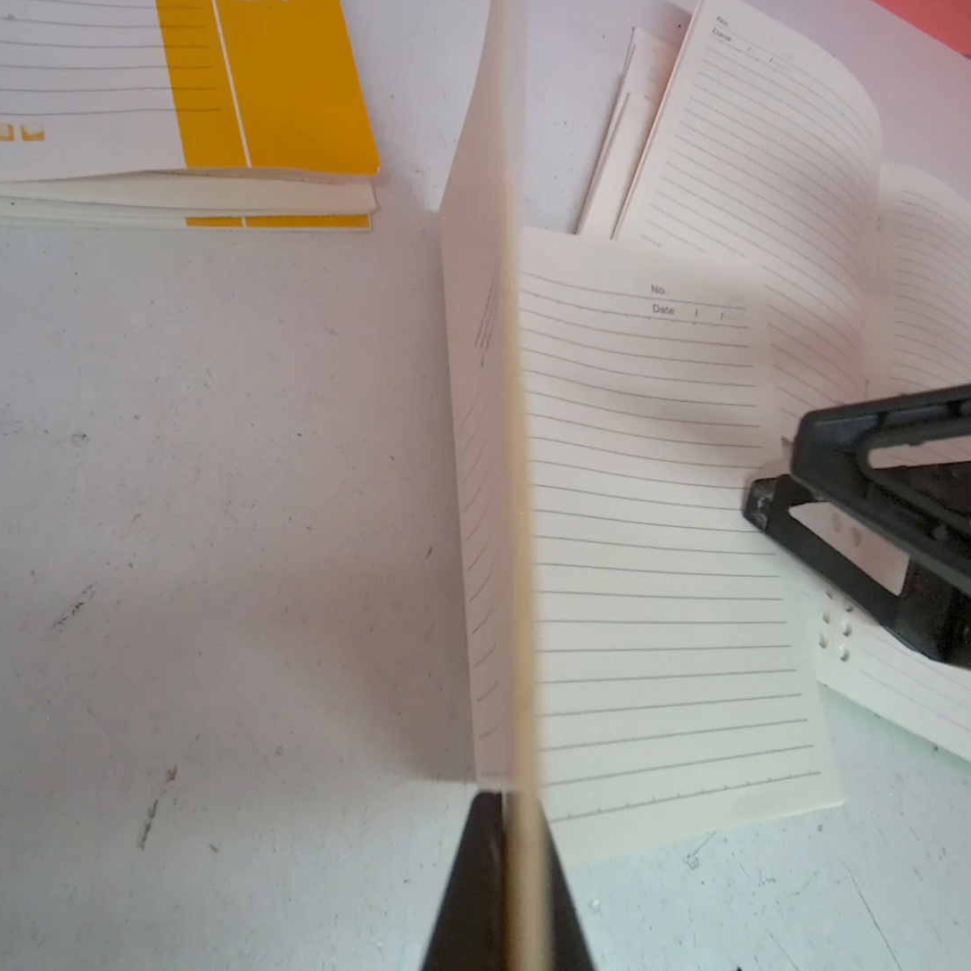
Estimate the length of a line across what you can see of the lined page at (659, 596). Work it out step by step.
Real size: about 21.1 cm
Endpoints: (601, 242), (699, 832)
Size in pixels = sqrt((699 - 601)^2 + (832 - 242)^2) = 598 px
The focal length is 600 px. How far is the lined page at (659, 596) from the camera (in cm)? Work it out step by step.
Depth = focal length * real size / size in pixels = 600 * 21.1 / 598 = 21.2 cm
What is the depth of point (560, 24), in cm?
28.9
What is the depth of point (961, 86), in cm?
43.4
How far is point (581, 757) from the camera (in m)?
0.190
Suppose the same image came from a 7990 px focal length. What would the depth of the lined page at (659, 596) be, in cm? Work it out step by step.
Depth = focal length * real size / size in pixels = 7990 * 21.1 / 598 = 281.9 cm
